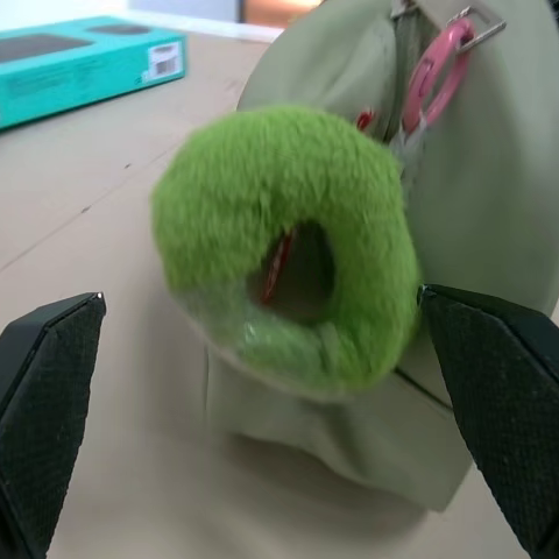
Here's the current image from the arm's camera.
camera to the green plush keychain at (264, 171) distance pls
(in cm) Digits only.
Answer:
9
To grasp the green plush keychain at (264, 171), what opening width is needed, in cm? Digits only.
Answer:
5
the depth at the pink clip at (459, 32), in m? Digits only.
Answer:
0.10
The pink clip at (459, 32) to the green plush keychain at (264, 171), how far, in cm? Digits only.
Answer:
6
